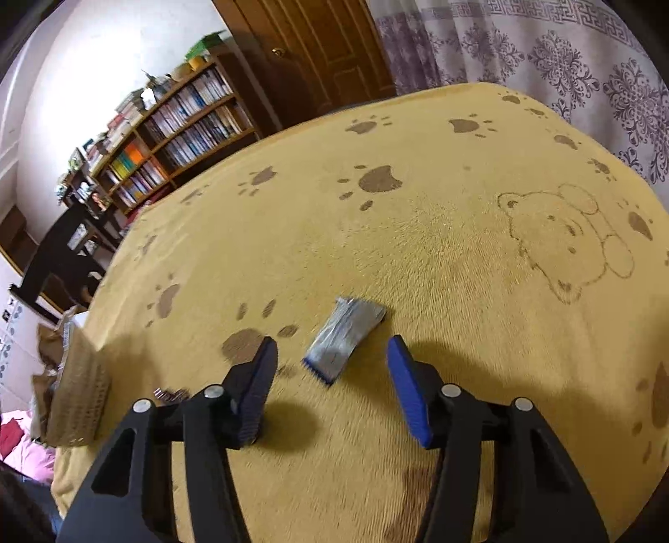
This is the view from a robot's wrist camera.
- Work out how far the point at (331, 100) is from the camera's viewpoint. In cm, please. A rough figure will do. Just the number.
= 133
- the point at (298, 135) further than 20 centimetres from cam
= Yes.
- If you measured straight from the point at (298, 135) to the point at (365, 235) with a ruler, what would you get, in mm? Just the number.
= 272
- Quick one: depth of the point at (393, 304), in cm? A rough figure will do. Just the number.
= 14
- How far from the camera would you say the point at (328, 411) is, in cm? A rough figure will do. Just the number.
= 12
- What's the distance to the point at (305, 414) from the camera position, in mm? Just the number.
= 124
